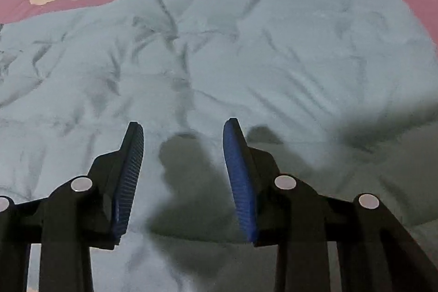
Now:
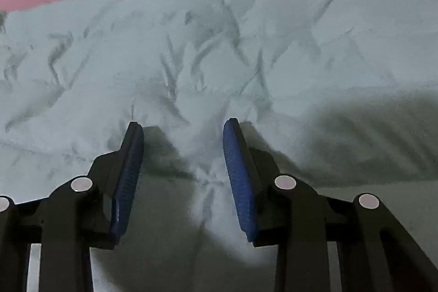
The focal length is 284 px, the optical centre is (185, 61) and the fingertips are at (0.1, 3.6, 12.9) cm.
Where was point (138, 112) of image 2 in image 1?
[88, 92]
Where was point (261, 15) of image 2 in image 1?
[194, 15]
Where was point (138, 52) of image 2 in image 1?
[95, 49]
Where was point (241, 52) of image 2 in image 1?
[172, 45]
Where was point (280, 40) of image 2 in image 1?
[208, 33]
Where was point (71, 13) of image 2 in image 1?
[53, 23]
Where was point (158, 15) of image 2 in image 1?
[113, 21]
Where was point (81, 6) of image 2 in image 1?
[62, 16]
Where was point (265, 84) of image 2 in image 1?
[187, 67]
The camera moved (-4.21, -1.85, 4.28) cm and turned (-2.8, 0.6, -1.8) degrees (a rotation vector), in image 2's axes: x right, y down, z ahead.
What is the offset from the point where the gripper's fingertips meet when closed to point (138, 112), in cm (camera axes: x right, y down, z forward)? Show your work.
In image 1: (88, 92)
Lens distortion: too large to triangulate
Depth by eye ≈ 14.4 cm
Right of the camera ≈ -2.5 cm
Down from the camera ≈ 2.7 cm
From the fingertips = (right, down, depth) − fingertips = (-2.5, 2.7, 14.4) − (0.1, 3.6, 12.9) = (-2.6, -0.9, 1.5) cm
Between the fingers? no
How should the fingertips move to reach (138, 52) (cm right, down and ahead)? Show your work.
In image 1: (95, 49)
Lens distortion: too large to triangulate
Depth by eye ≈ 17.3 cm
Right of the camera = (x − centre x) × depth / focal length = (138 − 185) × 17.3 / 284 = -2.9 cm
Down from the camera = (y − centre y) × depth / focal length = (52 − 61) × 17.3 / 284 = -0.5 cm
From the fingertips = (right, down, depth) − fingertips = (-2.9, -0.5, 17.3) − (0.1, 3.6, 12.9) = (-3.0, -4.1, 4.4) cm
Between the fingers? no
